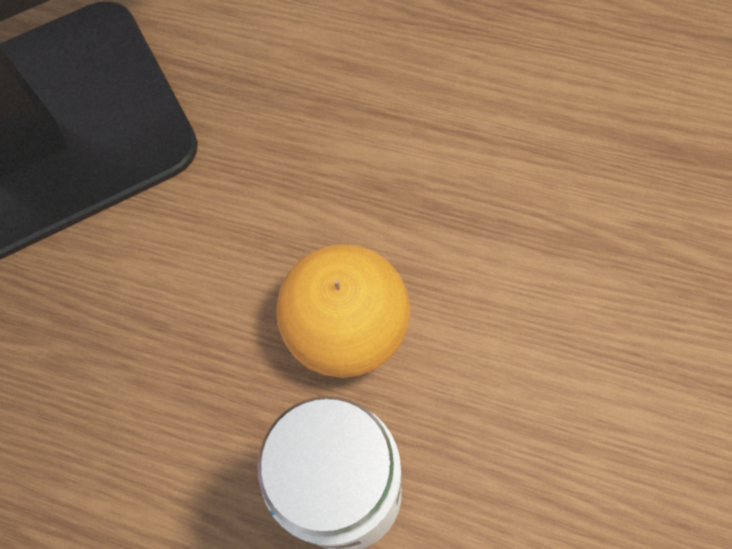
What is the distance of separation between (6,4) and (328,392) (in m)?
0.297

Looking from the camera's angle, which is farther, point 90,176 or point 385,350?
point 90,176

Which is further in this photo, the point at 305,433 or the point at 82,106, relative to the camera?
the point at 82,106

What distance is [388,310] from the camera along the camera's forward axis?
0.396m

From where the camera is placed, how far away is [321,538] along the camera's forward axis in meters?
0.309

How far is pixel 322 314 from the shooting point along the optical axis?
0.389 metres

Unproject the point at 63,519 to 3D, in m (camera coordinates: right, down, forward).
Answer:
(-0.175, 0.142, 0.422)

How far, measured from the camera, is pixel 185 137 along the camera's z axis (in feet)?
1.662

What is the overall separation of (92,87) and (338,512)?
377 mm

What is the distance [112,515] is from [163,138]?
0.249 m

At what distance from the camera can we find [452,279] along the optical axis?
0.467m

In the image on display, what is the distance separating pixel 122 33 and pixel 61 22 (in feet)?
0.163

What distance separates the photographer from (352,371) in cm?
40.5

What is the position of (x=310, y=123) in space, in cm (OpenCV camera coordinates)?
(-3.9, -10.8, 51.8)

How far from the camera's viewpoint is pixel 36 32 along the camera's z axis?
0.549 metres

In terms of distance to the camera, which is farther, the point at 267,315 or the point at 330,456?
the point at 267,315

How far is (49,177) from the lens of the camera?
0.500 m
